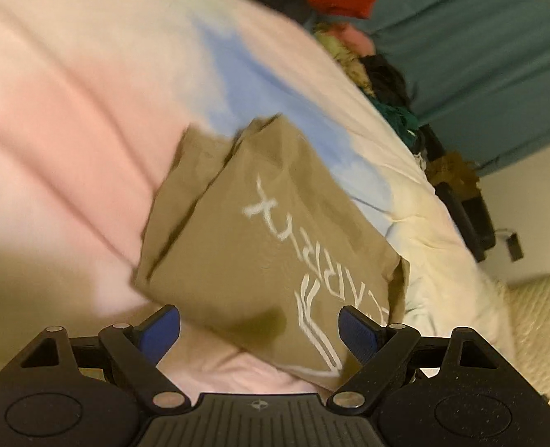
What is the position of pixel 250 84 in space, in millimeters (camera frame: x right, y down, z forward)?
(-25, -150, 312)

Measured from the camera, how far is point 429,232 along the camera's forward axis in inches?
23.59

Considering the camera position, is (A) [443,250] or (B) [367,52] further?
(B) [367,52]

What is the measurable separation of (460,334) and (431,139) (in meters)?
1.935

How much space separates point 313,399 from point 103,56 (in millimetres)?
257

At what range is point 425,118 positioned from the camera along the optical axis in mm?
1616

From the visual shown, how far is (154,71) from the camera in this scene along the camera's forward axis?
0.223 m

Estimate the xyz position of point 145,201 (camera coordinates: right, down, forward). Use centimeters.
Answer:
(-8.3, -1.5, 18.7)

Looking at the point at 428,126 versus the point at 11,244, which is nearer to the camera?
the point at 11,244

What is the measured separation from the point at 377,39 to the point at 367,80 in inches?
16.18

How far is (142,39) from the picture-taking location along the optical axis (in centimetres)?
22.3

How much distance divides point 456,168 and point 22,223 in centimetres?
190.9

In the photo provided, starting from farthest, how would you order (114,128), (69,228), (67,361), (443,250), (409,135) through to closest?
(409,135), (443,250), (114,128), (69,228), (67,361)

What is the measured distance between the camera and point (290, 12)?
462 mm

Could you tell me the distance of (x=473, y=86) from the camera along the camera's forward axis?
1.410 m

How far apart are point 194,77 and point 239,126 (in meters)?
0.064

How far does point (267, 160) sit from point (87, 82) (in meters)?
0.161

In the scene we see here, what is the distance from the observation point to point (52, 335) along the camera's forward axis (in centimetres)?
7.4

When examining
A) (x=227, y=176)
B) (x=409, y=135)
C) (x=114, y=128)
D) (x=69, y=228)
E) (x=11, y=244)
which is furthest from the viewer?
(x=409, y=135)

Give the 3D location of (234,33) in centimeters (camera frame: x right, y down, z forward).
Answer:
(-4.7, -23.7, 33.2)

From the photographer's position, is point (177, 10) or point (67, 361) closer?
point (67, 361)

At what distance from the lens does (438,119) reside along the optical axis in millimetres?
1641

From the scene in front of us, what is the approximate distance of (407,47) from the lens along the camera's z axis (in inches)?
51.13
